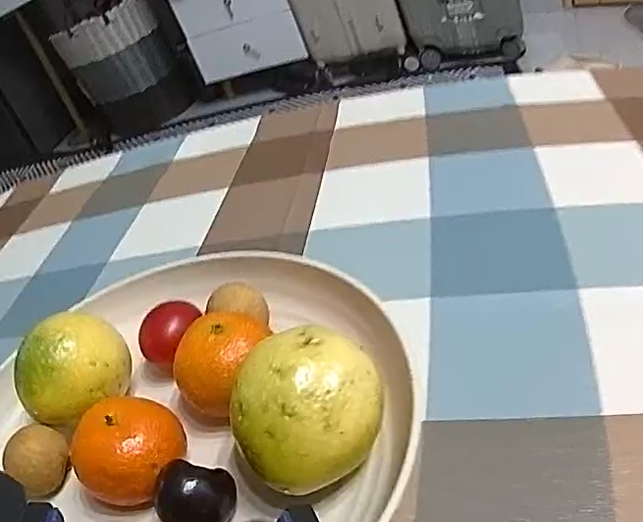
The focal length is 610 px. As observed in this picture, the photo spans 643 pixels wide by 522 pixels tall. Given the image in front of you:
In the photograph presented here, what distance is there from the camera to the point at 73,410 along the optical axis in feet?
0.71

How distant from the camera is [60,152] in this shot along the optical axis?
7.184 ft

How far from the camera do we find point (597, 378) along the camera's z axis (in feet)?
0.67

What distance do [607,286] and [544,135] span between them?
0.472 ft

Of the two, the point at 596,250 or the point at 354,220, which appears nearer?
the point at 596,250

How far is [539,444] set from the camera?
0.618 feet

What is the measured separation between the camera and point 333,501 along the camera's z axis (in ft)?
0.60

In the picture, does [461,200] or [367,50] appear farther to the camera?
[367,50]

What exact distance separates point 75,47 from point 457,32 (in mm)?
1235

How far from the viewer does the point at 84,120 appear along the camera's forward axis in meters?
2.23

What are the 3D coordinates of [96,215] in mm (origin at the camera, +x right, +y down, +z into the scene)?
(-165, -37, 428)

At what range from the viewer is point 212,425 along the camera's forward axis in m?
0.23

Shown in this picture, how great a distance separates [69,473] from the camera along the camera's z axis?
0.22m

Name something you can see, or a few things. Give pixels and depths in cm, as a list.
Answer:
- cream plate (396, 480): 16.5 cm

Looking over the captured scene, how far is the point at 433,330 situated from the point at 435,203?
9.7cm

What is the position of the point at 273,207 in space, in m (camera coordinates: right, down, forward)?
(-0.028, -0.032, 0.362)

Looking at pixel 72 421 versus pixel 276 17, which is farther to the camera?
pixel 276 17

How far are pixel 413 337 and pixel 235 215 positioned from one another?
161 millimetres
